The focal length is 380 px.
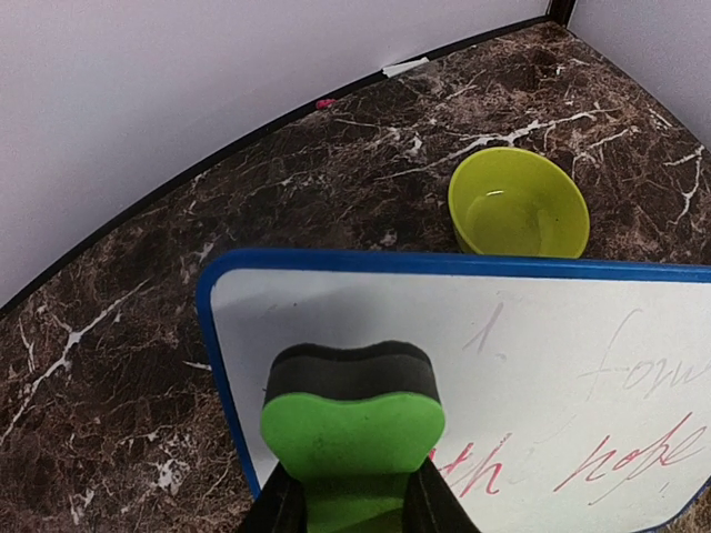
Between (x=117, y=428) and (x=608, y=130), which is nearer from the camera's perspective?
(x=117, y=428)

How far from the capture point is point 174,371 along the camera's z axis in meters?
0.281

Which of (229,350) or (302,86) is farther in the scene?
(302,86)

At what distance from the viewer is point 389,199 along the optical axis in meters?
0.329

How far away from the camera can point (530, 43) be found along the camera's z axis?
42.1 cm

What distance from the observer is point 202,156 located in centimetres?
38.2

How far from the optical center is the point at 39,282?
13.16 inches

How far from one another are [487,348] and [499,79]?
0.391 m

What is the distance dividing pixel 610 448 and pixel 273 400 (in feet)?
0.534

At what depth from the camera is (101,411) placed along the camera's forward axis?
0.269 meters

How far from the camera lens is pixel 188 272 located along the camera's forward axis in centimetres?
31.6

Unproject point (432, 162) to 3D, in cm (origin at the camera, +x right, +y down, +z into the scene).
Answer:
(8.2, -9.8, 34.3)

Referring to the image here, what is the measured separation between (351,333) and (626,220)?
0.334 meters

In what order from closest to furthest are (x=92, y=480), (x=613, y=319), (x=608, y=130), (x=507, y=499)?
(x=613, y=319) < (x=507, y=499) < (x=92, y=480) < (x=608, y=130)

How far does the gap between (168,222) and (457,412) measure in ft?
1.031

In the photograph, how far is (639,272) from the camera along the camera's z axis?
0.104 m

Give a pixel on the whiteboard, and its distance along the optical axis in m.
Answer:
(533, 366), 0.121 m

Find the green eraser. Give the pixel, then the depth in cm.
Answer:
(353, 413), 6.9 cm

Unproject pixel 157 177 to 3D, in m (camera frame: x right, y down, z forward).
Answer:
(-0.203, -0.097, 0.368)
